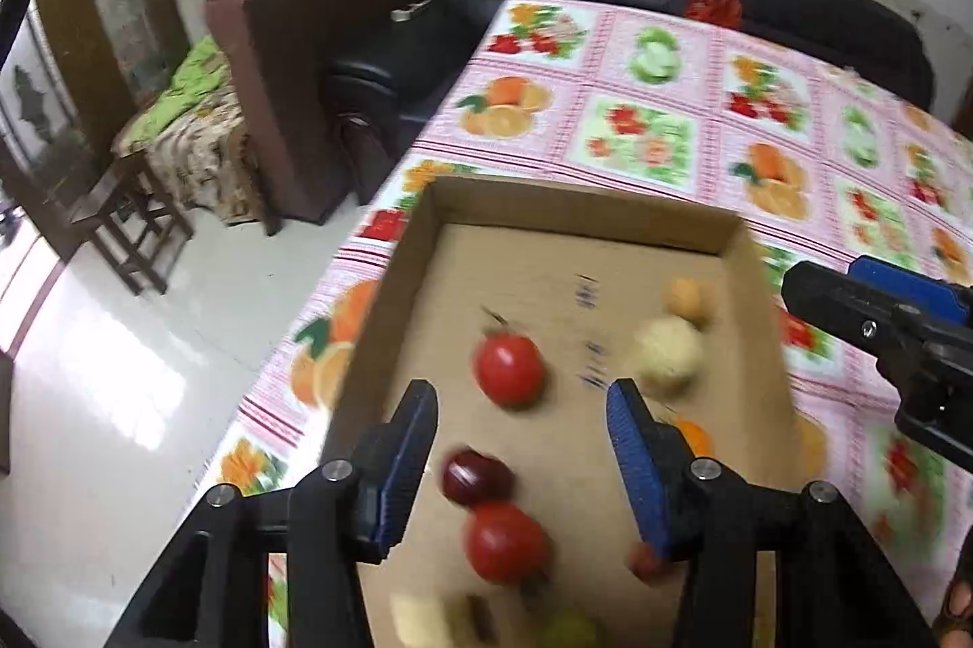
How far is it from the small tan fruit at x=687, y=297 over to the pale yellow fruit at x=668, y=354? No need to be exact.
2 inches
How far is it from the open cardboard box at x=576, y=208 over to the red tomato at x=510, y=367?
a: 9 inches b: 4 inches
b: 4 inches
How far is it from the dark plum at x=474, y=478 over to the brown armchair at x=296, y=63?
a: 19 inches b: 48 inches c: 12 inches d: 31 inches
b: 48 inches
please estimate depth for the red tomato
a: 7 inches b: 10 inches
a: 7 inches
The small tan fruit at x=687, y=297 — depth?
a: 9 inches b: 15 inches
a: 9 inches
please estimate depth for the pale yellow fruit at x=668, y=354
a: 7 inches b: 2 inches c: 13 inches d: 4 inches
a: 7 inches
How far back from the lens is the open cardboard box?
a: 10 inches b: 16 inches
a: 10 inches
